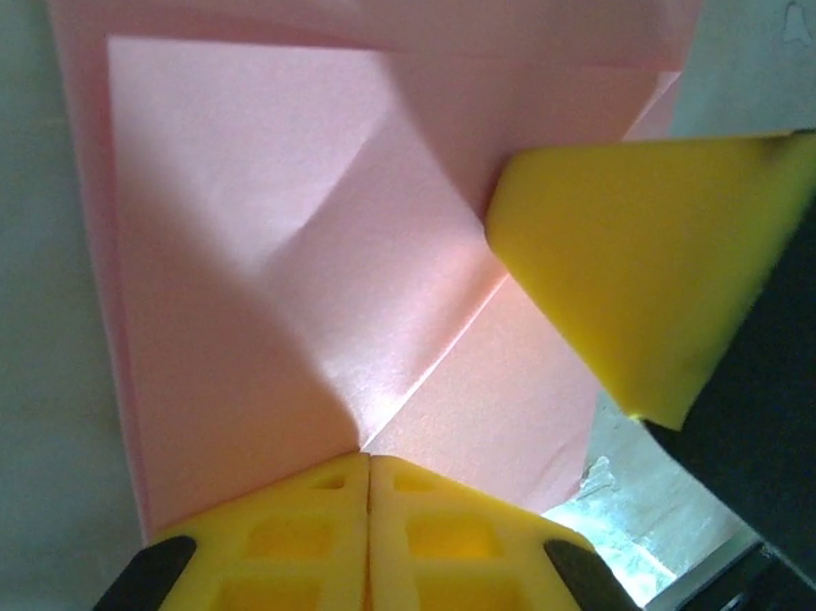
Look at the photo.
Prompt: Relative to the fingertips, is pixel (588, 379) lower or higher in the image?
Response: higher

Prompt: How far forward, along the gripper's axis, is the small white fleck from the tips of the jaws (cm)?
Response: 5.5

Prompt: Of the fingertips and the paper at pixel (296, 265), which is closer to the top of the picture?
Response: the paper at pixel (296, 265)

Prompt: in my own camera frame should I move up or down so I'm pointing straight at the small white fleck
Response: up

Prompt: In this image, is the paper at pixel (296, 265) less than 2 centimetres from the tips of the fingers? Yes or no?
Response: no

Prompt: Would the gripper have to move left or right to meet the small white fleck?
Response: right

